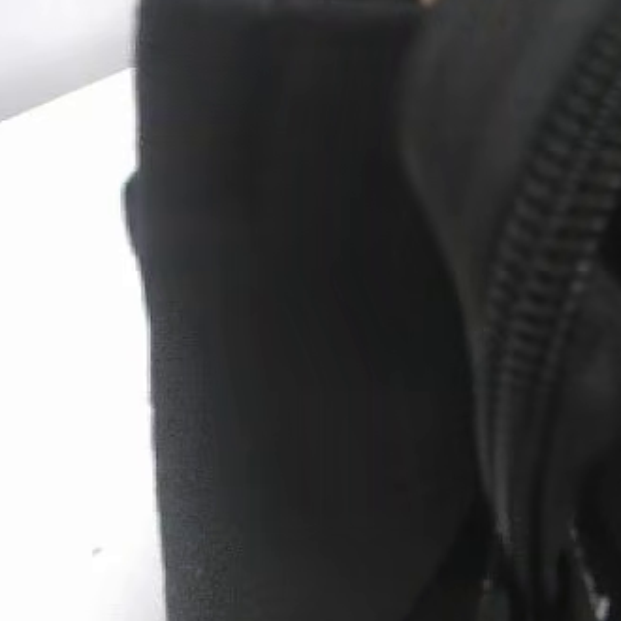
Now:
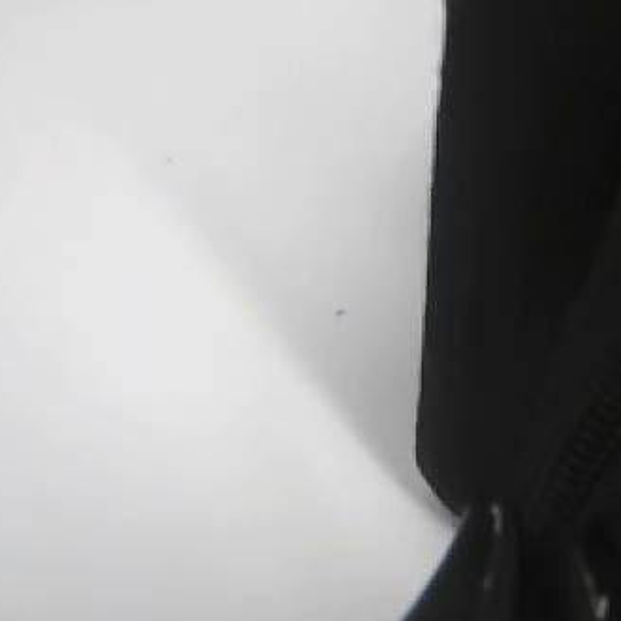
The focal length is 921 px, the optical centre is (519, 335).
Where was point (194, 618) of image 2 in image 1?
out of view
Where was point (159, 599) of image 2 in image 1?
out of view
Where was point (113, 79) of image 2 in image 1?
out of view
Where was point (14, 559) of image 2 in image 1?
out of view
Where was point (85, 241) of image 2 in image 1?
out of view
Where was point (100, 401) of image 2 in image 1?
out of view
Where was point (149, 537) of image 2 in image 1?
out of view
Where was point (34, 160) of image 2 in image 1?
out of view
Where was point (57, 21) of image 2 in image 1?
out of view
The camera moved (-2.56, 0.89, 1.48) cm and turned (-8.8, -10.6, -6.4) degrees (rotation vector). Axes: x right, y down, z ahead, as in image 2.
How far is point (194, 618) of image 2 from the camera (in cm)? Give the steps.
Match in image 1: out of view, so can't triangulate
Depth ≈ 17.3 cm
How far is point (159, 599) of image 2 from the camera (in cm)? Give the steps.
Match in image 1: out of view, so can't triangulate
Depth ≈ 17.5 cm
